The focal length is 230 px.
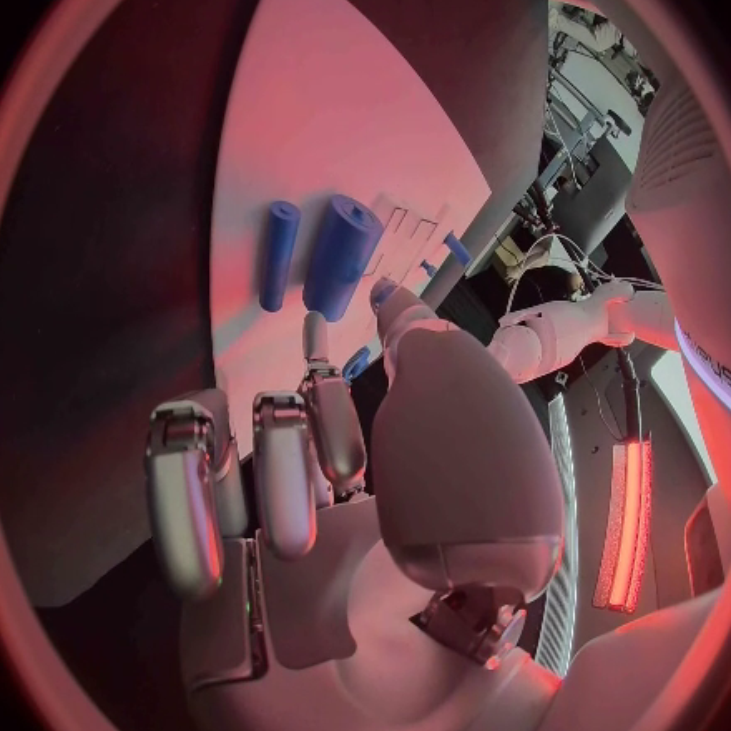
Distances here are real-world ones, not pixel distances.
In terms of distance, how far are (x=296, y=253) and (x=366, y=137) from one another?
2.62 inches

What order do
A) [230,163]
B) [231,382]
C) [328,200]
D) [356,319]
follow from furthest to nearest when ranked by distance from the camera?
[356,319]
[231,382]
[328,200]
[230,163]

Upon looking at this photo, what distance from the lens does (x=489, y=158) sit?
20.6 cm

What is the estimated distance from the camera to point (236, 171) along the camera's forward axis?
0.217 ft

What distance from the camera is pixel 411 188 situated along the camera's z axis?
0.509 ft

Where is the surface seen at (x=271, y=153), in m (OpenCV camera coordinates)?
(-0.038, -0.069, 0.071)

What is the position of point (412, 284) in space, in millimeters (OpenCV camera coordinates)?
(69, -95, 315)

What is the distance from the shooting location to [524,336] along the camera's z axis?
0.331m

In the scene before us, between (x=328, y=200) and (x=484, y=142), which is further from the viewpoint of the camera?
(x=484, y=142)

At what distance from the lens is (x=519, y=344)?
1.080 ft

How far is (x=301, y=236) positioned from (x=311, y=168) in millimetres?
34

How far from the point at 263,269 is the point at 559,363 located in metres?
0.488

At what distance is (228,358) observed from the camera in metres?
0.139

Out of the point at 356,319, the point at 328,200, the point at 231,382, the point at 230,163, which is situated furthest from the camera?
the point at 356,319

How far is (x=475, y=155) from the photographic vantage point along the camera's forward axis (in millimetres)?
179

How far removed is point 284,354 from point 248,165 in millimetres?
145

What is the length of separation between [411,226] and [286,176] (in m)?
0.111

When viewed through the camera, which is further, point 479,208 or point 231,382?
point 479,208

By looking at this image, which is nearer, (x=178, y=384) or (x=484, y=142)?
(x=178, y=384)

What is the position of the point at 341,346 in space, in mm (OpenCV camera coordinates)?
(-32, -20, 297)

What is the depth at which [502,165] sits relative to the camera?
24.6cm

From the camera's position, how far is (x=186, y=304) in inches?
3.60

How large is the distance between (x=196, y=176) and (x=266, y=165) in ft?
0.094
